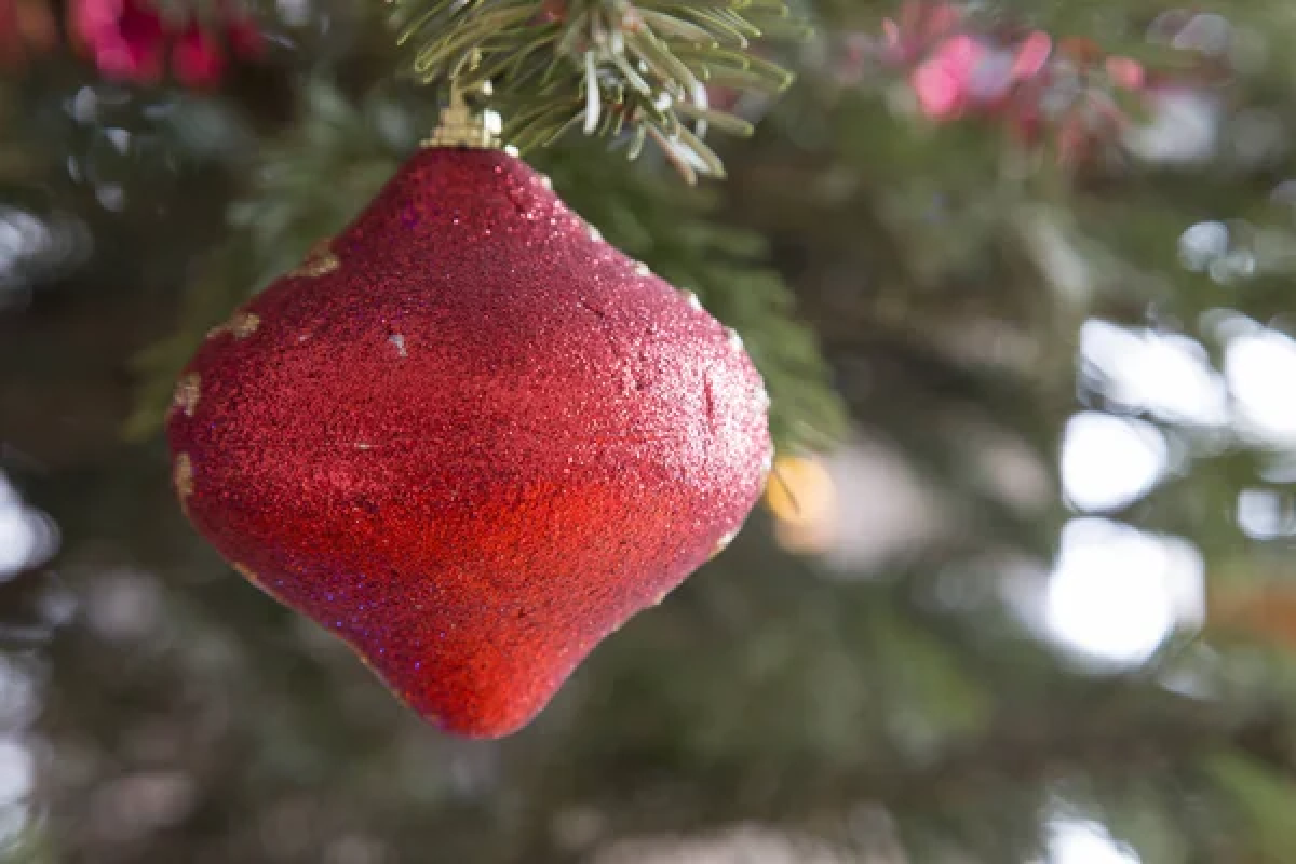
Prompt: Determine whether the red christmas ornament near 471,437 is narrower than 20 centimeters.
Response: yes

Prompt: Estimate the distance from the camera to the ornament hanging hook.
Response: about 23.7 centimeters

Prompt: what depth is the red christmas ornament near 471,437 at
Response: about 21.4 centimeters

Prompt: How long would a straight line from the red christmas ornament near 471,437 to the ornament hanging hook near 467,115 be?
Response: about 4.9 centimeters

